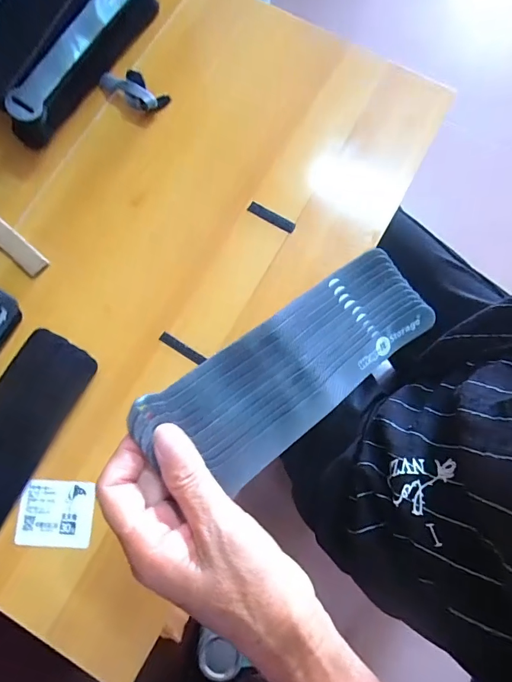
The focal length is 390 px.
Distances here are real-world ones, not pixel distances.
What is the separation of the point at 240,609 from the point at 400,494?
0.174 m

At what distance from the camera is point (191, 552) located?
0.597 feet

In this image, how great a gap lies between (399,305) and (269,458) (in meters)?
0.135

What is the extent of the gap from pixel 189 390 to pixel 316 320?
9.2cm

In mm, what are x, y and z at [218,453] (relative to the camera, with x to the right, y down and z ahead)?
(-21, 63, 220)

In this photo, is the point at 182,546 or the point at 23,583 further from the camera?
the point at 23,583

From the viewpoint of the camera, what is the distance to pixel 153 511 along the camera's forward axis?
196 millimetres

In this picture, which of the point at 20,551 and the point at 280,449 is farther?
the point at 20,551

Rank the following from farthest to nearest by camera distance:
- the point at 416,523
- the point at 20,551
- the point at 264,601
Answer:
the point at 20,551 → the point at 416,523 → the point at 264,601

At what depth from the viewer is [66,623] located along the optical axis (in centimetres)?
30.1

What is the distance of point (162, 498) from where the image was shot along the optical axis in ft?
0.686

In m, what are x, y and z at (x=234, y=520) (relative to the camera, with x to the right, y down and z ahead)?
(-0.010, 0.086, 0.190)

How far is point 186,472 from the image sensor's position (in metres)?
0.197

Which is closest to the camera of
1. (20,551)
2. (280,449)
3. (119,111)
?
(280,449)

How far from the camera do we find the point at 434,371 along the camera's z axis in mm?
366

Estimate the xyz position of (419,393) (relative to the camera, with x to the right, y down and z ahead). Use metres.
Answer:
(0.152, 0.049, 0.368)

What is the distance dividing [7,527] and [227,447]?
228 millimetres

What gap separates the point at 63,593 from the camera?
30.6 centimetres

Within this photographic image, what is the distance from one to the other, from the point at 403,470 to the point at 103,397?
26.6 cm

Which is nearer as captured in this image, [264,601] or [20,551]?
[264,601]

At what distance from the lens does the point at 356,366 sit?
0.256 metres

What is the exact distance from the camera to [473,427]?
265 mm

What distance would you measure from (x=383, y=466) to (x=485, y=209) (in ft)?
4.303
